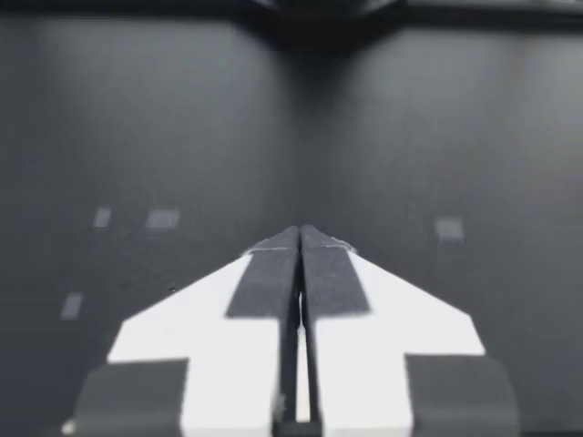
What's the camera's distance to the point at (301, 96)? Roughly is fine. Don't use digits.

fifty-five centimetres

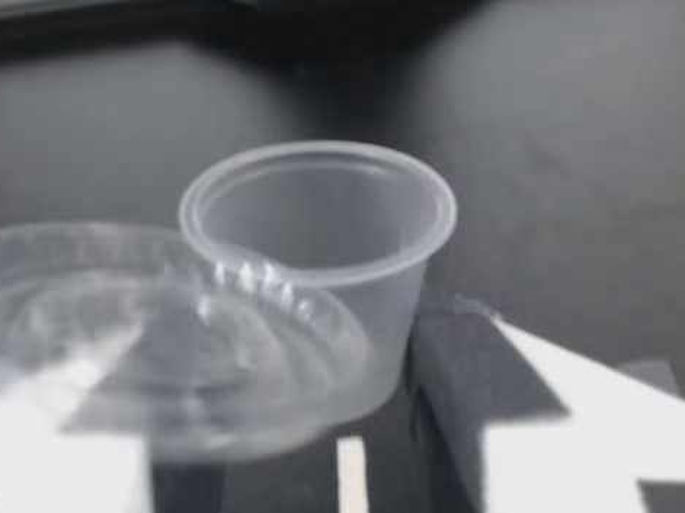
What's the camera's distance to the point at (349, 471)? Roughly is fine. Don't use digits.

thirty-one centimetres

